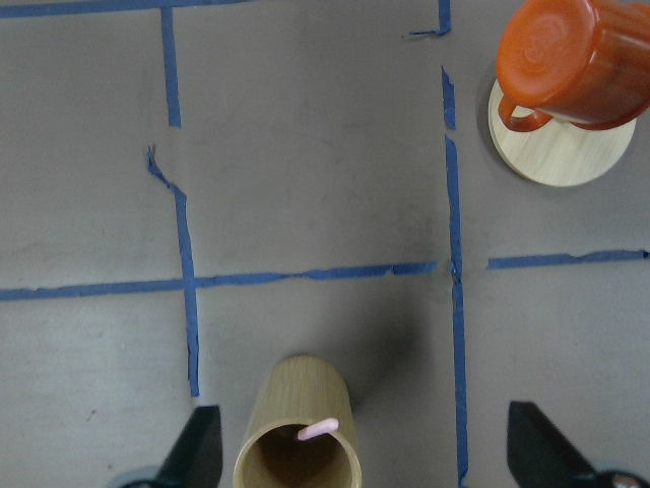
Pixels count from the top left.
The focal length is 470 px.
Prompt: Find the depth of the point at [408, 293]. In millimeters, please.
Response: About 420 mm from the camera.

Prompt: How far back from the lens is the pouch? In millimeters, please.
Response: I can't tell, because I don't see any pouch.

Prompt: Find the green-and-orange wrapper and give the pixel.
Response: I'd need a view that shows the green-and-orange wrapper, and this one doesn't.

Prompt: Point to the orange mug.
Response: [574, 61]

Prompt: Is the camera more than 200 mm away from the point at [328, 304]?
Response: yes

